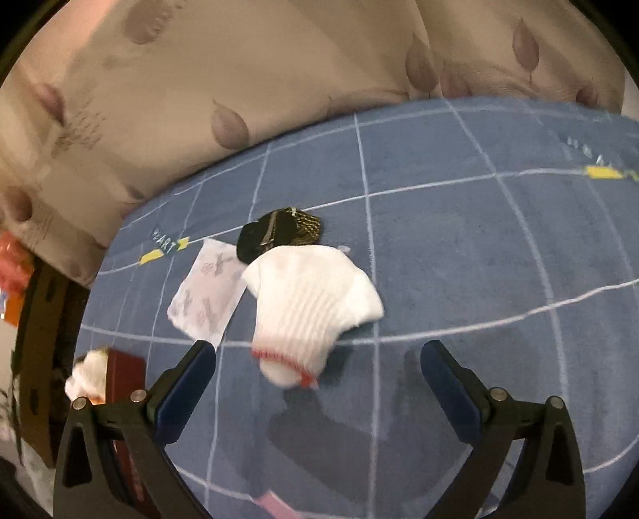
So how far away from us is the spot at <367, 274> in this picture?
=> 17.2 cm or so.
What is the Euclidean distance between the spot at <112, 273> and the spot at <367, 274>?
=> About 48.5 cm apart.
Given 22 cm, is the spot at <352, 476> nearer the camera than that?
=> yes
